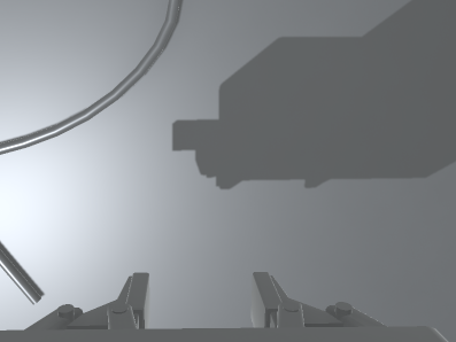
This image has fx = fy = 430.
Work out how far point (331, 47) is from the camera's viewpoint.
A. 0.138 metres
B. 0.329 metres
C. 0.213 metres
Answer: C
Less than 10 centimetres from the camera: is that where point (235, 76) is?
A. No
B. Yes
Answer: A
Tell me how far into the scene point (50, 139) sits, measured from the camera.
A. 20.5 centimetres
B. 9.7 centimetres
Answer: A
